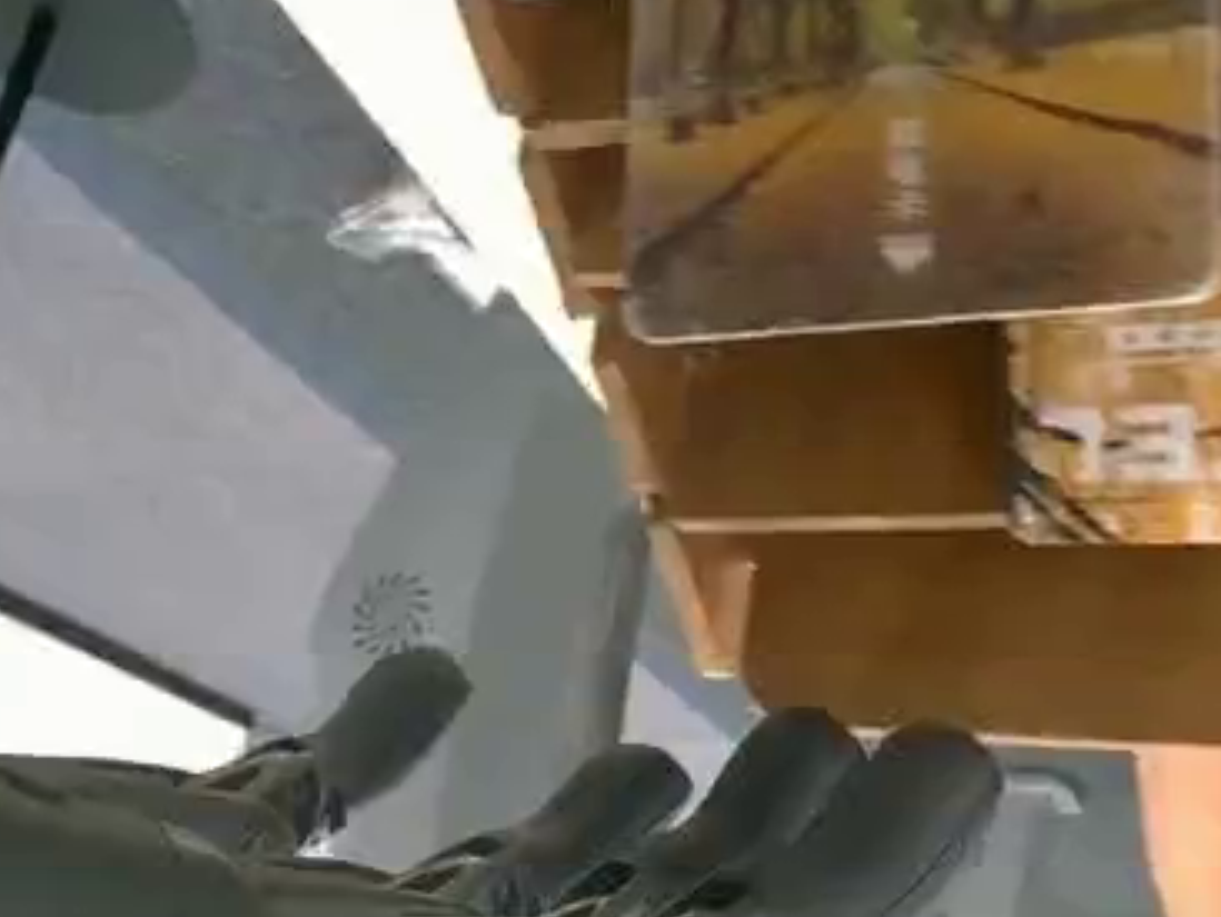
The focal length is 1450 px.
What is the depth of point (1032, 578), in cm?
19.7
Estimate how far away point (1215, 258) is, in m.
0.12
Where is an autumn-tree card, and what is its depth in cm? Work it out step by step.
Position in the image: (929, 148)
Endpoints: (631, 80), (1220, 38)
Size in pixels = √((1220 − 631)² + (80 − 38)²) = 590 px
True size ≈ 5.6 cm
Distance from the camera = focal length × true size ÷ size in pixels = 1450 × 5.6 ÷ 590 = 13.8 cm
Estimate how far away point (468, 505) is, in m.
1.17
